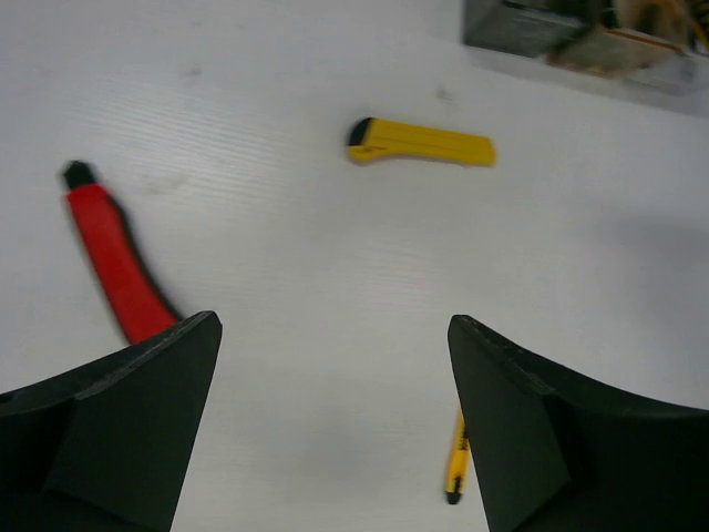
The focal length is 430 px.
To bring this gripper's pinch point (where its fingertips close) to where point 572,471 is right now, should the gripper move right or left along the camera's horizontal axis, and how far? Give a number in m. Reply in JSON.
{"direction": "right", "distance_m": 0.042}

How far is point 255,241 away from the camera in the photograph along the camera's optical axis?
0.32 m

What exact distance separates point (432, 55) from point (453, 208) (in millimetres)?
125

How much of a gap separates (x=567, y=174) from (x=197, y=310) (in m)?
0.33

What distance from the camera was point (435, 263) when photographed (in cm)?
35.1

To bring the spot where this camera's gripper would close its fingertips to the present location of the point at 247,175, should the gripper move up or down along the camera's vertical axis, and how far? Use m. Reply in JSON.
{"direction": "up", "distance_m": 0.088}

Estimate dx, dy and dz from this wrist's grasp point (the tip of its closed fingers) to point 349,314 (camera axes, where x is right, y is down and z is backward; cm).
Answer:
(0.6, 1.4, -18.4)

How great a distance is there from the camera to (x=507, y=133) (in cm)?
36.7

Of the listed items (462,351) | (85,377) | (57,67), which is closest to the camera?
(85,377)

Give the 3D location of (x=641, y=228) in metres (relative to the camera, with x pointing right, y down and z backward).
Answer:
(0.274, -0.042, -0.401)

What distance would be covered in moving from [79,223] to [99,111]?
0.08 meters

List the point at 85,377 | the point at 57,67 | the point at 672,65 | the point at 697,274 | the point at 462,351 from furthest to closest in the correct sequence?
1. the point at 697,274
2. the point at 672,65
3. the point at 57,67
4. the point at 462,351
5. the point at 85,377

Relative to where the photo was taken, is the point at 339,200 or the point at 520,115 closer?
the point at 339,200

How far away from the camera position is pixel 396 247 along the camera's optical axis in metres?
0.34

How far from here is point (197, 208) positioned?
1.005 ft

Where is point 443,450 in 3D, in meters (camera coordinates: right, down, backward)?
(0.077, 0.145, -0.354)

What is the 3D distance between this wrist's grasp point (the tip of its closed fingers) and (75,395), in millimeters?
85

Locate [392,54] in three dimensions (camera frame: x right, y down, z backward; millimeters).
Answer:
(34, -173, -341)

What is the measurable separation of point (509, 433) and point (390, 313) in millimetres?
244

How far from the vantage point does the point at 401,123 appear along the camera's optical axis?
0.33 metres

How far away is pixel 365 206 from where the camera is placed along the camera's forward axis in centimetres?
33.6

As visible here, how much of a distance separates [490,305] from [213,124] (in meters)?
0.26

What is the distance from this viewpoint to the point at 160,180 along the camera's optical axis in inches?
11.82

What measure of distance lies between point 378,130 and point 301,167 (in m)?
0.06

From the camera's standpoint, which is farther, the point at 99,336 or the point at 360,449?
the point at 360,449

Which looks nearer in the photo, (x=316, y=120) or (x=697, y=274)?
(x=316, y=120)

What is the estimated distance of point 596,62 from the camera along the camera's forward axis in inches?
14.32
